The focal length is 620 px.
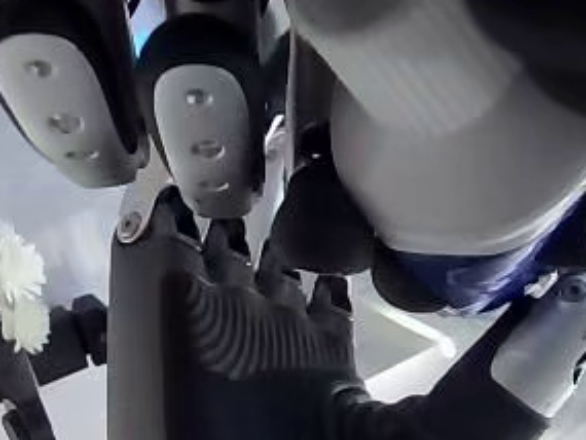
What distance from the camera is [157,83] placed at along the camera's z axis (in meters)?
0.101

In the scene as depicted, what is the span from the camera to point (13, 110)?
10.6 centimetres

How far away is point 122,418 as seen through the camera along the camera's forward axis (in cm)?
13.5

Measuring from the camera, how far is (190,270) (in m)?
0.143

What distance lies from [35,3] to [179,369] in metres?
0.076

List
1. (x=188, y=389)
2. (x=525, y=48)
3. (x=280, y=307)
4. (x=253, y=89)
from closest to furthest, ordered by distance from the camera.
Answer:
1. (x=525, y=48)
2. (x=253, y=89)
3. (x=188, y=389)
4. (x=280, y=307)

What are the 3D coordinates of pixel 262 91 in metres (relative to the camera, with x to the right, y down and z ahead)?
(-0.005, -0.022, 0.107)

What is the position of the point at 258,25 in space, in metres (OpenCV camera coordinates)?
(-0.006, -0.032, 0.104)

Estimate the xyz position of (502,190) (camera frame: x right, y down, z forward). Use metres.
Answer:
(0.025, -0.004, 0.073)

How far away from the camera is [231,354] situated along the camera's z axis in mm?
139

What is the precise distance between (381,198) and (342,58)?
2.4 centimetres

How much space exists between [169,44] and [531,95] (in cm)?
5.7

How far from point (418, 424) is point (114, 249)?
0.082m

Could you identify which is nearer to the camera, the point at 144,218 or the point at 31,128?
the point at 31,128

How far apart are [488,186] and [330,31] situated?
0.027m

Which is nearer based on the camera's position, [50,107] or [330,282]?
[50,107]

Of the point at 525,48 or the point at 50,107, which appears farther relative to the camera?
the point at 50,107

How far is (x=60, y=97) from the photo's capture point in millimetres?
102

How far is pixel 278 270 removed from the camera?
17.0 cm

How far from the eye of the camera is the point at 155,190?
0.509ft

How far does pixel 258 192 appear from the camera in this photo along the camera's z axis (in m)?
0.129

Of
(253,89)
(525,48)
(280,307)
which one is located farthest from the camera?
(280,307)

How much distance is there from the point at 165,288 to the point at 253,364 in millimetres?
26
